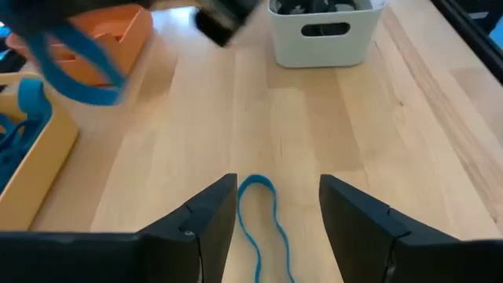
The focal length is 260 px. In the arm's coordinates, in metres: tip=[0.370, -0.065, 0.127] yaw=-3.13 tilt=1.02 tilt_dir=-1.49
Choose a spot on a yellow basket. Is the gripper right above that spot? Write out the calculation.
Yellow basket: at (28, 185)
Going straight down, the gripper lands at: (282, 264)
Gap right in the picture ≈ -0.249 m
Gap up in the picture ≈ 0.071 m
Picture right, in the arm's axes = (cos(yaw), sin(yaw)) = (cos(-3.13), sin(-3.13)) = (-1.000, -0.012)
Picture up, in the arm's axes = (-sin(yaw), cos(yaw)) = (0.012, -1.000)
Move = gap right * picture right + gap up * picture up = -0.249 * (-1.000, -0.012) + 0.071 * (0.012, -1.000) = (0.250, -0.068) m
Target = tip + move = (0.370, -0.065) + (0.250, -0.068) = (0.620, -0.133) m
Length of the move = sqrt(0.250^2 + (-0.068)^2) = 0.259 m
Lined up (within 0.02 m)? 0.259 >= 0.02, so no
